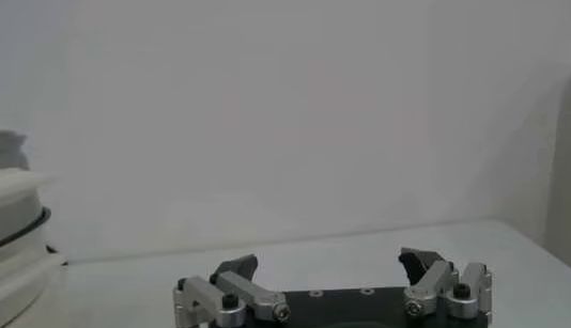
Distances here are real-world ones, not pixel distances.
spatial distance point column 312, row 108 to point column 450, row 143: 210 millimeters
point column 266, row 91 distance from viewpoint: 518 millimeters
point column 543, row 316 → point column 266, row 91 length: 421 millimeters
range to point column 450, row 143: 505 millimeters
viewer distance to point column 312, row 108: 517 millimeters
